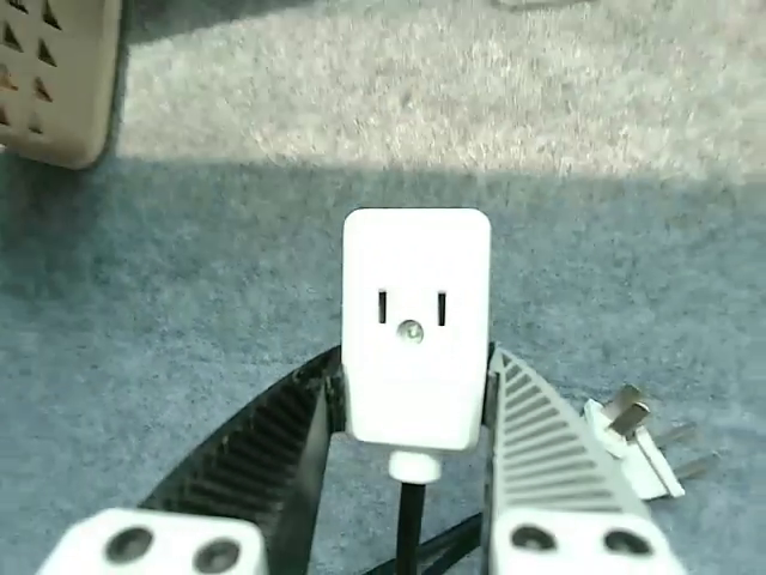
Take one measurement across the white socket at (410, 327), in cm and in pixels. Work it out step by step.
Actual size ≈ 3.3 cm
Edge pixels: (341, 327), (487, 329)
Size in the image = sqrt((487 - 341)^2 + (329 - 327)^2) = 146 px
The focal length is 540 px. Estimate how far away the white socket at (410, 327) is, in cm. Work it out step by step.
Distance from the camera = focal length * actual size / size in the image = 540 * 3.3 / 146 = 12.2 cm
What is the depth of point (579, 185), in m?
0.197
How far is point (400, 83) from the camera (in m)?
0.215
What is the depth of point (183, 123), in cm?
24.6
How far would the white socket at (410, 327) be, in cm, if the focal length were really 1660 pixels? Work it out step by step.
Distance from the camera = focal length * actual size / size in the image = 1660 * 3.3 / 146 = 37.5 cm
